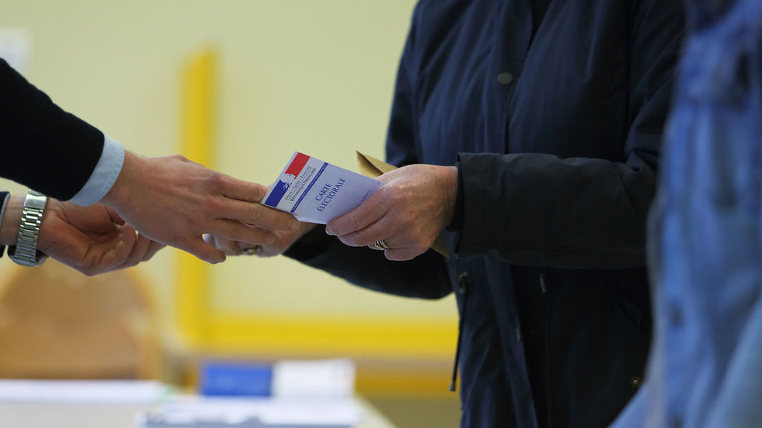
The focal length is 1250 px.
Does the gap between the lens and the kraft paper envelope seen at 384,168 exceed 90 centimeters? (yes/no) yes
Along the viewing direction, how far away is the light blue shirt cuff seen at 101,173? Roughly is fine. 109 centimeters
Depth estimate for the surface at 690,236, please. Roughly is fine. 72 centimeters
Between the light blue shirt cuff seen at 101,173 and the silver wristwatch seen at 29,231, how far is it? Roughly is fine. 19 centimeters
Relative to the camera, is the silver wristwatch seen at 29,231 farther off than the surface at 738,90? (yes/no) yes
